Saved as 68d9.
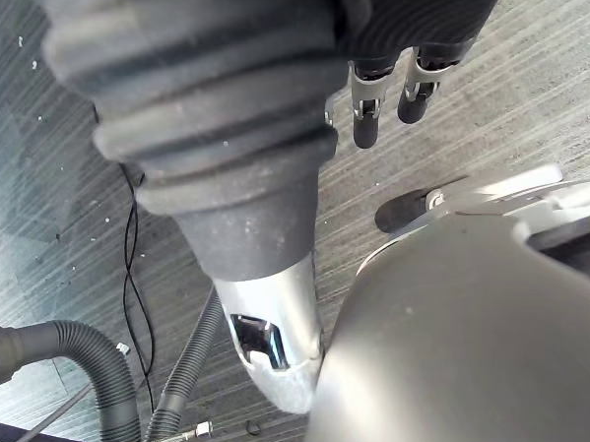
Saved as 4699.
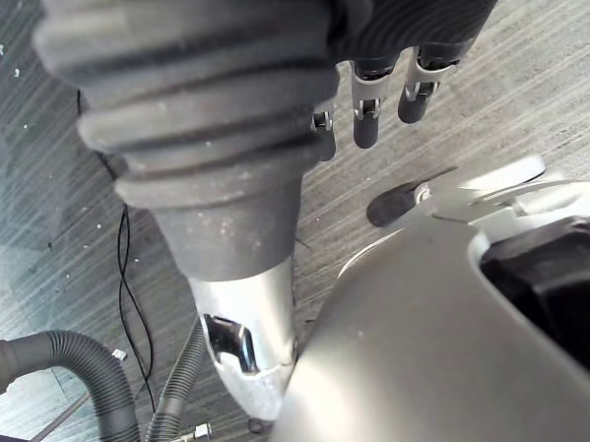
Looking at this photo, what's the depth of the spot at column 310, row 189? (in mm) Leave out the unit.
642
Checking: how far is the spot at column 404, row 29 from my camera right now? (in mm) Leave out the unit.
94
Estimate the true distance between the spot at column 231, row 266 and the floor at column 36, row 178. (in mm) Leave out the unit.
1081
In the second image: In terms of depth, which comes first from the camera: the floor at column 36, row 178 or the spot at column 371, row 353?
spot at column 371, row 353
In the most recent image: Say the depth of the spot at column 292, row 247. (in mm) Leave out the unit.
75
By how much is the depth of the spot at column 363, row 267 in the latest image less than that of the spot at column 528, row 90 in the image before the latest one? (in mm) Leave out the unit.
427
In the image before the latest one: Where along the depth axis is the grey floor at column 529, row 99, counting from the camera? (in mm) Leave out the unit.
537
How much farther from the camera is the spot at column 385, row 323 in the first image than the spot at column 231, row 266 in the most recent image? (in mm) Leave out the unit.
32
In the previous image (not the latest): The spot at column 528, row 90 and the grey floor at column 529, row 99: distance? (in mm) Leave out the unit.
17
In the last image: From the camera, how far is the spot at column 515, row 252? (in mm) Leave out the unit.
77
